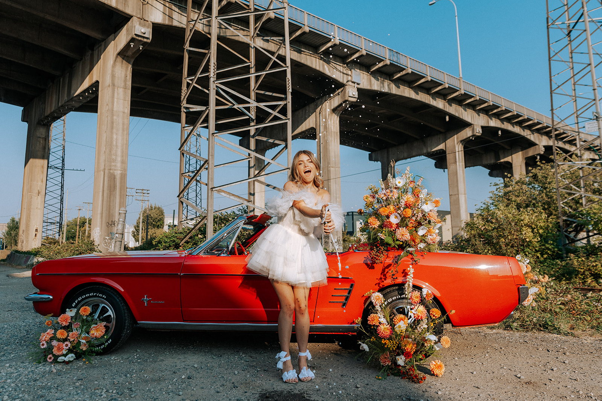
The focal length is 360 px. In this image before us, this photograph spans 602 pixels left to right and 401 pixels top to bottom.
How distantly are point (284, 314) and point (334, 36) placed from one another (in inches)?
715

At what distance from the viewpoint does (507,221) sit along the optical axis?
897 centimetres

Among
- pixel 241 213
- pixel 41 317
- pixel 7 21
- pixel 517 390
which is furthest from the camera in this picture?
pixel 7 21

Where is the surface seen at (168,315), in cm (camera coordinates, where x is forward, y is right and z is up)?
(364, -134, -117)

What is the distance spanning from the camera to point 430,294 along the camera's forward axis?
11.1ft

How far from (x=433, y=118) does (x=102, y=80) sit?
21.8m

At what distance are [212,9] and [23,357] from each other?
9.94 metres

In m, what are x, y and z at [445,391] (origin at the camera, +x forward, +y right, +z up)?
(2.85, 1.15, -1.52)

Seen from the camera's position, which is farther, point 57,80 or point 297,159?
point 57,80

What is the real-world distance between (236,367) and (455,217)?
2771 centimetres

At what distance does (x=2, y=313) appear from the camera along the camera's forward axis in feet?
19.1

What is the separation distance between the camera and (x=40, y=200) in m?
23.0

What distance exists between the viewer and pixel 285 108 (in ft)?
84.4

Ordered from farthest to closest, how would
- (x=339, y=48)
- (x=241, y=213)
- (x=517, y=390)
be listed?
(x=339, y=48) → (x=241, y=213) → (x=517, y=390)

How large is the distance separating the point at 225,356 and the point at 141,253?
1.56m

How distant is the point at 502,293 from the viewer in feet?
11.4

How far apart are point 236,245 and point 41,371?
6.75 feet

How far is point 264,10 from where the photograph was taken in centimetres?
1173

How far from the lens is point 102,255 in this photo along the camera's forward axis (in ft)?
13.0

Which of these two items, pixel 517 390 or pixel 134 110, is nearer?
pixel 517 390

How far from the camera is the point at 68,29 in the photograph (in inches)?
633

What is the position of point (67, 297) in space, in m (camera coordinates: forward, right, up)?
(3.74, -2.43, -1.01)

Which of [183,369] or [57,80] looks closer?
[183,369]
